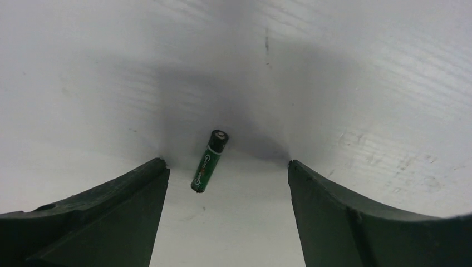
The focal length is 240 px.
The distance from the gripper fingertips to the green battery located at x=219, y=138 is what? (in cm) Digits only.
2.1
